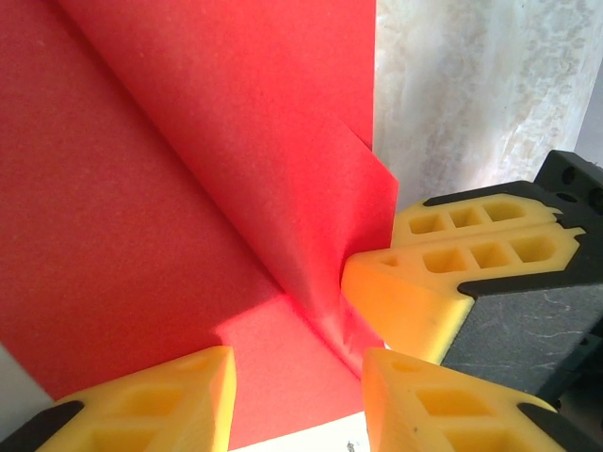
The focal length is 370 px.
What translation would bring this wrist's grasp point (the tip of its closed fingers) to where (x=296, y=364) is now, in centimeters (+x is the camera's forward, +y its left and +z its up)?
(1.8, 0.1, -0.7)

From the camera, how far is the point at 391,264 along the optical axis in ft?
0.31

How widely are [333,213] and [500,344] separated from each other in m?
0.05

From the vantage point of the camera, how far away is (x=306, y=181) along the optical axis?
0.282 feet

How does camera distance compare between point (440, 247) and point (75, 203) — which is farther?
point (440, 247)

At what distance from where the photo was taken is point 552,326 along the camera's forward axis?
80 mm

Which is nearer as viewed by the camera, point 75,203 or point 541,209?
point 75,203

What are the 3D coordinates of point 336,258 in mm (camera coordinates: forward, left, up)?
(100, -11, -8)

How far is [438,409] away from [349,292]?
0.04 meters

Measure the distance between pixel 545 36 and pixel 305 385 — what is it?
0.25 meters

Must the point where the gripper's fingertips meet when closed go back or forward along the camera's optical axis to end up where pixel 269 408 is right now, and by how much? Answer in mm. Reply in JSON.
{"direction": "forward", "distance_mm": 18}

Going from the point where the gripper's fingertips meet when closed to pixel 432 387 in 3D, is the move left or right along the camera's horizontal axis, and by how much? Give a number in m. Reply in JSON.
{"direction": "right", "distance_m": 0.025}

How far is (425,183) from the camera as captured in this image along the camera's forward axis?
0.510 ft

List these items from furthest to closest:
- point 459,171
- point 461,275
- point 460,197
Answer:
point 459,171 → point 460,197 → point 461,275

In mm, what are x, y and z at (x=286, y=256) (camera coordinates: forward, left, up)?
(90, 2, -7)

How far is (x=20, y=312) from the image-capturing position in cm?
5.7

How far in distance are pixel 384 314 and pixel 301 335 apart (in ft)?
0.10

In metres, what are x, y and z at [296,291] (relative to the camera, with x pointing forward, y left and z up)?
(0.097, 0.000, -0.016)

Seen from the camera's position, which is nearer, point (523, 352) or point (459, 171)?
point (523, 352)

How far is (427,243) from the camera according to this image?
9.7 centimetres

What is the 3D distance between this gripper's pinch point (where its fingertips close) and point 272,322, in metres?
0.01

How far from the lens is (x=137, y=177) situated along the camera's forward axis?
0.06 metres

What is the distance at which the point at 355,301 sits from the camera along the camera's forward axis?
3.83 inches

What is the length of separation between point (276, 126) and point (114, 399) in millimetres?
59

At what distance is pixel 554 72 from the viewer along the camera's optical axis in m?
0.27

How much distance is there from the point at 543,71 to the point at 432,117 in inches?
6.49

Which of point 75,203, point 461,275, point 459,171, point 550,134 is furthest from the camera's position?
point 550,134
